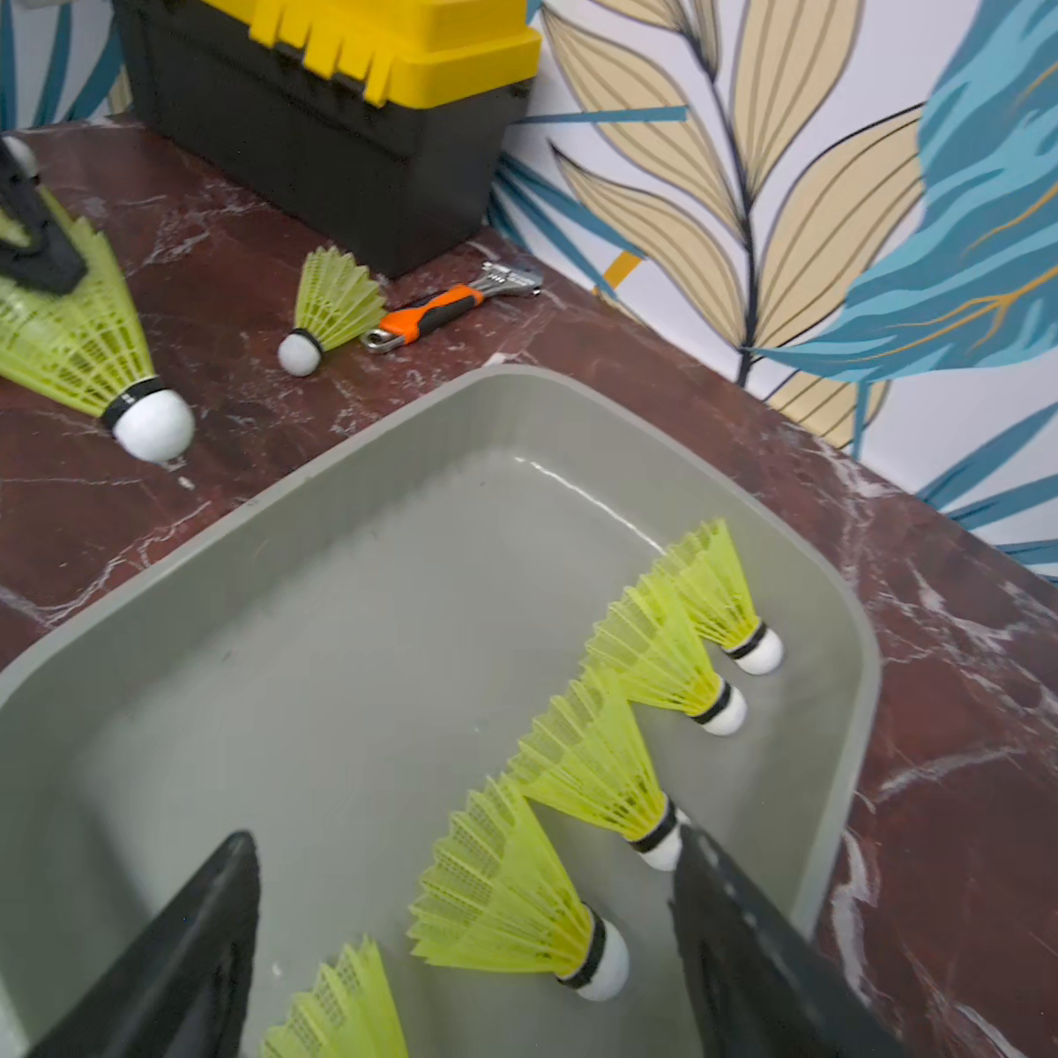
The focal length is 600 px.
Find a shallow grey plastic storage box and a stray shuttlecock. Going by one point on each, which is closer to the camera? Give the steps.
Shallow grey plastic storage box: pixel (311, 677), depth ~ 28.5 cm
Stray shuttlecock: pixel (499, 909), depth ~ 19.8 cm
Compare the depths: 19.8 < 28.5
Closer: stray shuttlecock
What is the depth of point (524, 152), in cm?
57.6
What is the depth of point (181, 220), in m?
0.498
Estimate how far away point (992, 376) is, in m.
0.437
